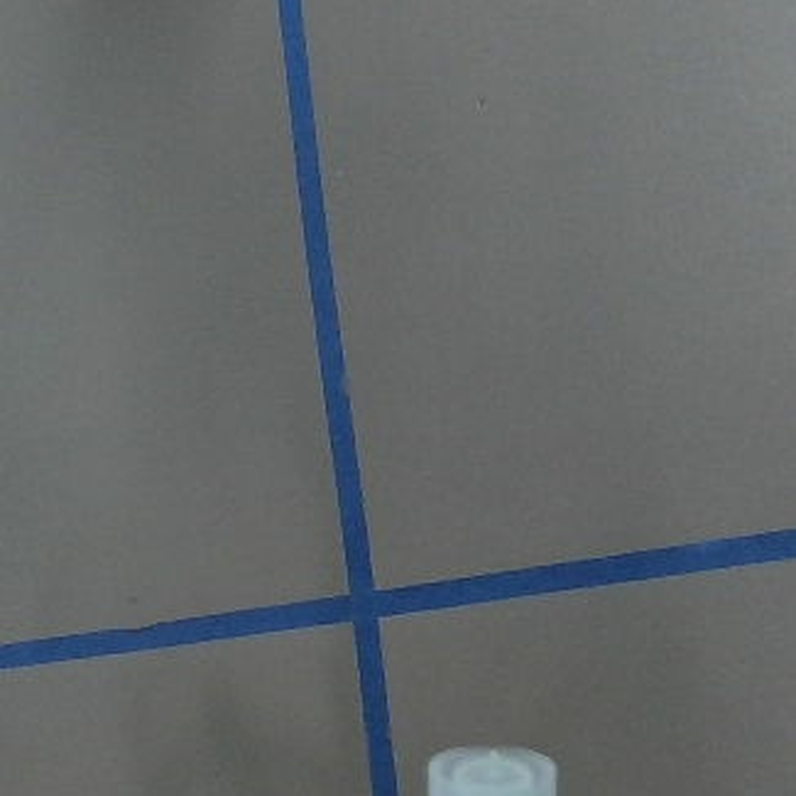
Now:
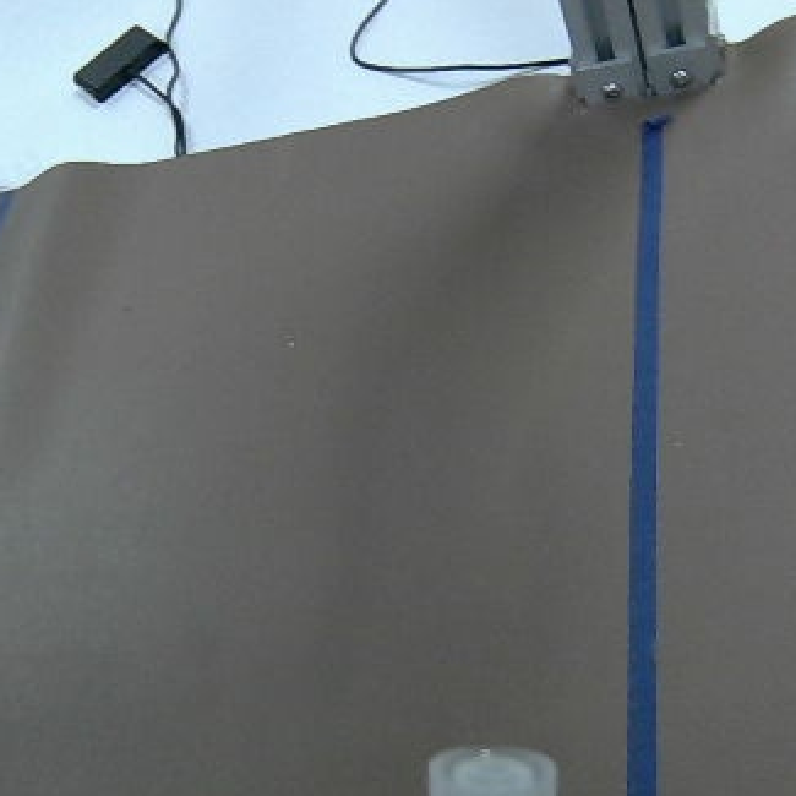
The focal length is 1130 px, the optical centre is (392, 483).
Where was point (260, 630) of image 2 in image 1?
[0, 431]
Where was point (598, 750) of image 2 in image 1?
[317, 485]
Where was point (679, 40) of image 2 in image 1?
out of view
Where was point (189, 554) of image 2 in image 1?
out of view
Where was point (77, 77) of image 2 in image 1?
out of view
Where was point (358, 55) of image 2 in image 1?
out of view
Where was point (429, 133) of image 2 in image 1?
out of view
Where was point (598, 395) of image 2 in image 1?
[264, 131]
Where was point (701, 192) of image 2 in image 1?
out of view
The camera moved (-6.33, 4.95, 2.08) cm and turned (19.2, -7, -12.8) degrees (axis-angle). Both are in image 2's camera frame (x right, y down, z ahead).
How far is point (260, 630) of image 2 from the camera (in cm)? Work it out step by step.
Match in image 1: (0, 431)
Lens distortion: small
Without the rotation = (0, 431) rotated by (-19.2, 7, 12.8) degrees = (119, 739)
Disparity in x = 119 - 260 = -141 px
Pixels from centre = 119 - 392 = -273 px
Depth = (focal length * move right - pixels from centre * move ahead) / disparity = (1130 * (-6.33) - (-273) * 2.08) / (-141) = (-7152.9 - (-567.84)) / (-141) = -6585.06 / (-141) = 46.7 cm
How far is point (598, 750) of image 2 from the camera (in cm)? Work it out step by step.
Match in image 1: (317, 485)
Lens distortion: small
Without the rotation = (317, 485) rotated by (-19.2, 7, 12.8) degrees = (412, 874)
Disparity in x = 412 - 598 = -186 px
Pixels from centre = 412 - 392 = 20 px
Depth = (focal length * move right - pixels from centre * move ahead) / disparity = (1130 * (-6.33) - 20 * 2.08) / (-186) = (-7152.9 - 41.6) / (-186) = -7194.5 / (-186) = 38.7 cm
